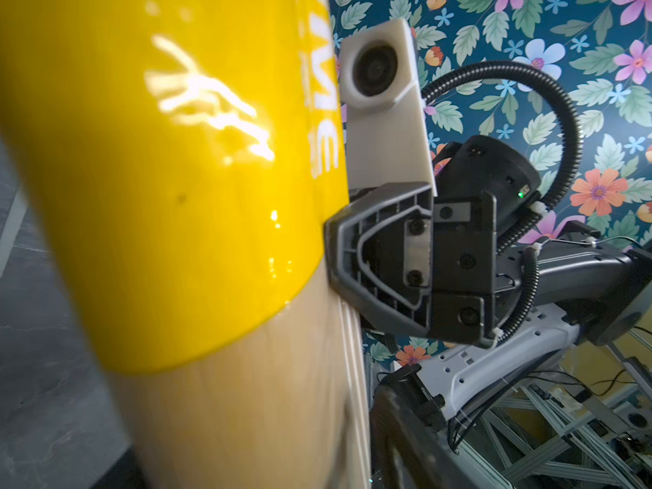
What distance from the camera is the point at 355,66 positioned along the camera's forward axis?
146 mm

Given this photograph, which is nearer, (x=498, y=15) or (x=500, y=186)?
(x=500, y=186)

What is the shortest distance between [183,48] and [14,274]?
1.258 feet

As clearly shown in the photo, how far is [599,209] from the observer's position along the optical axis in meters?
0.634

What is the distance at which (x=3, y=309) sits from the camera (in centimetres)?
22.1

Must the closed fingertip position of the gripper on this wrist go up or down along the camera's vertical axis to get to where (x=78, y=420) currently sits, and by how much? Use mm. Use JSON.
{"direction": "down", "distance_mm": 92}

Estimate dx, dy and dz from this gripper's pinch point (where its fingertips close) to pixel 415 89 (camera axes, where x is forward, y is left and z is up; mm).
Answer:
(51, -57, 123)

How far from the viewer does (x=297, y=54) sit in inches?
2.43

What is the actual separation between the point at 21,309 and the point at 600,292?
0.630 meters

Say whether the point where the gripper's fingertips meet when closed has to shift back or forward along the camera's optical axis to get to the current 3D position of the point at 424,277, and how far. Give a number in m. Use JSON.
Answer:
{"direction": "forward", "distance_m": 0.033}

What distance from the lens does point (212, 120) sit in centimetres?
4.3

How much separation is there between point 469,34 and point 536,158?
0.914ft

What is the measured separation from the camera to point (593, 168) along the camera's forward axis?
24.61 inches

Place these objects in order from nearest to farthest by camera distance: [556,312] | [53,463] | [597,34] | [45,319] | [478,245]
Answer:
[478,245], [53,463], [45,319], [556,312], [597,34]

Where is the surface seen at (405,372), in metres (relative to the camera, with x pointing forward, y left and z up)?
(0.410, -0.110, -0.172)

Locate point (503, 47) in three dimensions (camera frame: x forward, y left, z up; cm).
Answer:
(61.7, -35.2, 37.3)

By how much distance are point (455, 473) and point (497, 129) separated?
0.714 meters

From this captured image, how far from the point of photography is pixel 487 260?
0.452 ft

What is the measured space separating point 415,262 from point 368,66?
0.096 m

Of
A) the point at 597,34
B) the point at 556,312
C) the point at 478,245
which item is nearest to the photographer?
the point at 478,245

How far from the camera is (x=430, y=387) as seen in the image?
38.3 cm

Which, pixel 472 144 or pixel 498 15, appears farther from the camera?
pixel 498 15

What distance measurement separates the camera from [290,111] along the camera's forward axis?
0.058 metres

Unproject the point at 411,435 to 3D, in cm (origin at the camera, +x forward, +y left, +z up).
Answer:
(7.5, -2.2, -4.7)

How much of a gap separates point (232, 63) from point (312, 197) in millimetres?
32

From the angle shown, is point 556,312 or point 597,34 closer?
point 556,312

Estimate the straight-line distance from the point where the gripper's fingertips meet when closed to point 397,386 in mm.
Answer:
355
